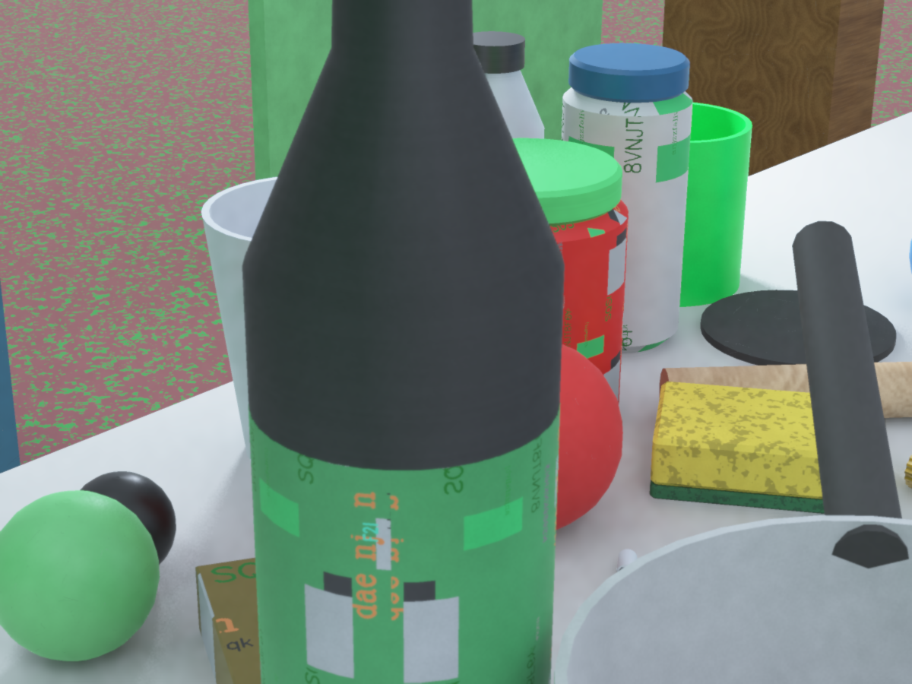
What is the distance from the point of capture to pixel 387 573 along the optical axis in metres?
0.39

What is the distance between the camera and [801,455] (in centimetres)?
66.0

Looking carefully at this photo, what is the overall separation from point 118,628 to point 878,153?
2.350 ft

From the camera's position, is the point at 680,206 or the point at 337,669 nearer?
the point at 337,669

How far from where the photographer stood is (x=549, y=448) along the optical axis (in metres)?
0.40

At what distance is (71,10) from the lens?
453.4 centimetres

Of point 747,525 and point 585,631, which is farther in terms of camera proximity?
point 747,525

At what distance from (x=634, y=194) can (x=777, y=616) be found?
0.33 metres

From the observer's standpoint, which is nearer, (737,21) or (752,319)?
(752,319)

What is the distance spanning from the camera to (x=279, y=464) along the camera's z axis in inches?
15.50

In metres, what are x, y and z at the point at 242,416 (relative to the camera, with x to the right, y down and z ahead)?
(-0.088, 0.031, 0.698)

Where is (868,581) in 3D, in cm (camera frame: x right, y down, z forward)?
(11.7, 6.8, 47.9)

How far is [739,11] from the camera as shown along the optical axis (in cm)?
227.0

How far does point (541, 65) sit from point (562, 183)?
2.33m

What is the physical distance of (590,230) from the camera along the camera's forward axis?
0.69m

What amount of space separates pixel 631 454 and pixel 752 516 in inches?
2.67

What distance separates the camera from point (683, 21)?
233.7 centimetres
